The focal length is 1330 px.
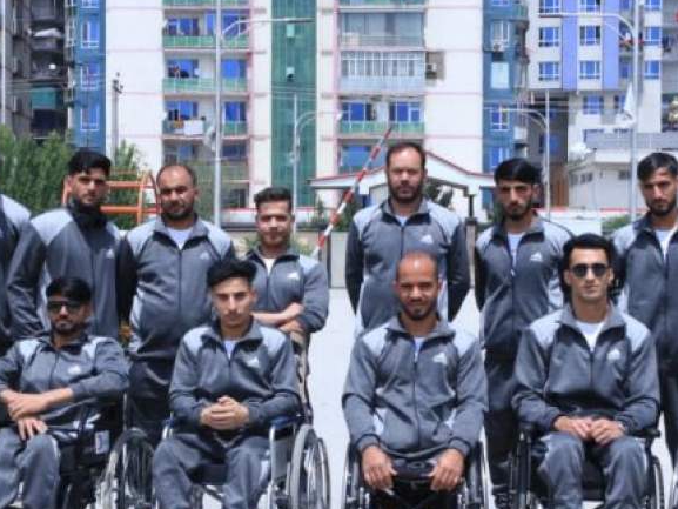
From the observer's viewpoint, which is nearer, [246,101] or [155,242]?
[155,242]

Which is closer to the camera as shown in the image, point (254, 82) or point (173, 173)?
point (173, 173)

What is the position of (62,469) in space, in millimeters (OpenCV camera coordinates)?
(-1223, 953, 5848)

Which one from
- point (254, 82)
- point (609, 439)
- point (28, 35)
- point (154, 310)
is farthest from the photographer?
point (28, 35)

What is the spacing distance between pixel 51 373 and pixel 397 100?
55294mm

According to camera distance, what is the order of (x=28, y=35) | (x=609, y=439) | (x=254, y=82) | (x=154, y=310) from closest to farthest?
(x=609, y=439) < (x=154, y=310) < (x=254, y=82) < (x=28, y=35)

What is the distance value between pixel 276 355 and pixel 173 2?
56.1 m

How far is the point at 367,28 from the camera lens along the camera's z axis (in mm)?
60460

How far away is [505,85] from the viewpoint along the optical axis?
2437 inches

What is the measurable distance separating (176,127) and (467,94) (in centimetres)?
1335

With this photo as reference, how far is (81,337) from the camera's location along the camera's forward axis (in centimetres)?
631

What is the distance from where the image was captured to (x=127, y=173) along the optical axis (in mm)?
32360

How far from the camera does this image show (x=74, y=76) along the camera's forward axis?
63525mm

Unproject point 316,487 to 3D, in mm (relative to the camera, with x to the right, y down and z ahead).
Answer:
(-106, 1105, 6305)

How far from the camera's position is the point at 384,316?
677 centimetres

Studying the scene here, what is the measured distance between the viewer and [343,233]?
126ft

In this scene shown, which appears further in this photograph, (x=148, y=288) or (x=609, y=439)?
(x=148, y=288)

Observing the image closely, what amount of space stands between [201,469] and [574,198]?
7312 cm

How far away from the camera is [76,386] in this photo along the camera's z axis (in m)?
6.04

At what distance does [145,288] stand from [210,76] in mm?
54995

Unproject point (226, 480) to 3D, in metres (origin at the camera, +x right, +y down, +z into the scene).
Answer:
(-0.51, 1.02, 5.97)

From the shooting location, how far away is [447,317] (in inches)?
266

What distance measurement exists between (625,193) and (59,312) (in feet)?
220
